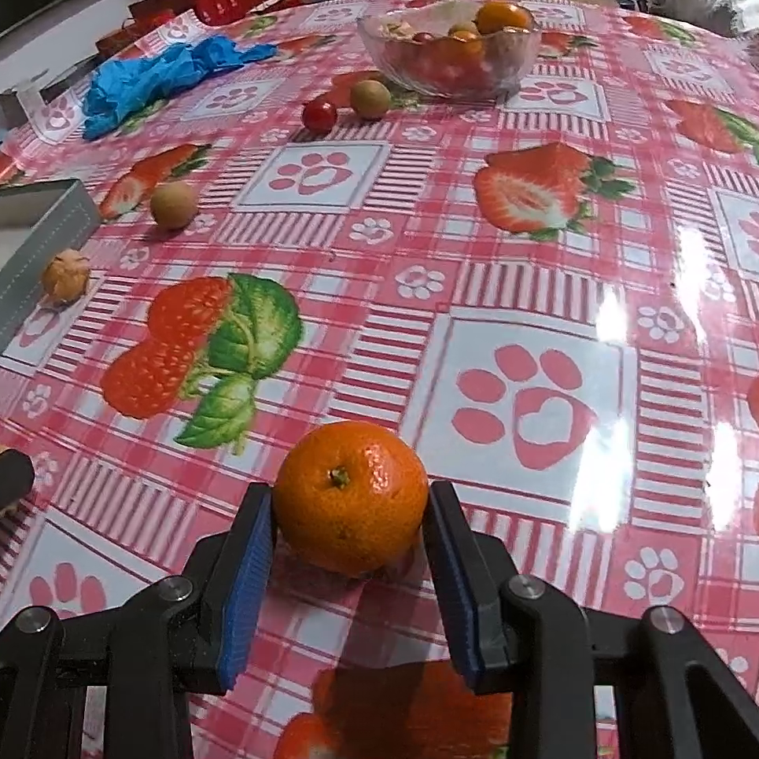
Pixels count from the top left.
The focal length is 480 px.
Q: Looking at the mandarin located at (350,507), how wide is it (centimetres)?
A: about 3.5 centimetres
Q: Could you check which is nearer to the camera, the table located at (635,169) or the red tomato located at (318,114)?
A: the table
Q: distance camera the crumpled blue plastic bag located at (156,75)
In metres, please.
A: about 0.378 metres
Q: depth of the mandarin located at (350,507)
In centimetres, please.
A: about 10.2 centimetres
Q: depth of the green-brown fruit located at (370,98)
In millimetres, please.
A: about 262 millimetres
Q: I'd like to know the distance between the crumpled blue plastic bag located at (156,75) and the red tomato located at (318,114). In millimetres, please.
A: about 242 millimetres
